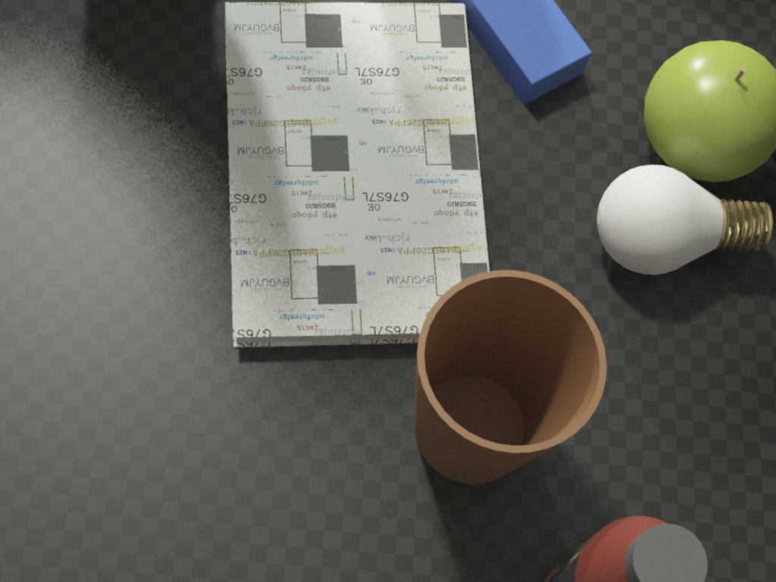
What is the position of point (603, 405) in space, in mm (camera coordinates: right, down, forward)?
(108, 58, 714)

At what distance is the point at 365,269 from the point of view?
0.711 m

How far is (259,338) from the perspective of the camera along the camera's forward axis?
2.298 feet

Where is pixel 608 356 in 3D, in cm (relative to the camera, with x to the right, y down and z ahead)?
(11.2, 3.3, 72.4)

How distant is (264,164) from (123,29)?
0.114 metres

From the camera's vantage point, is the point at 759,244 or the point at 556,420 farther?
the point at 759,244

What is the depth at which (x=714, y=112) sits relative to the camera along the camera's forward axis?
2.326 ft

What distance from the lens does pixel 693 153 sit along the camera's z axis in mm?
721

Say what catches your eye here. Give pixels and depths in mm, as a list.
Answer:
- book [348,169]: 729 mm

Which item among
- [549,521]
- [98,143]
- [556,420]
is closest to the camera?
[556,420]

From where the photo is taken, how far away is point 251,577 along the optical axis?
666 mm

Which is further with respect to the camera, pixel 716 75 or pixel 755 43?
pixel 755 43

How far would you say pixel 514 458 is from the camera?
1.992 ft

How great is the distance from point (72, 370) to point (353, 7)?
0.800ft

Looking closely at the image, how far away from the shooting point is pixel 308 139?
2.405ft

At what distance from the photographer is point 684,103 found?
0.715 m

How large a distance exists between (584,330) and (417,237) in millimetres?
132

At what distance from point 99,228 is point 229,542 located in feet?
0.568
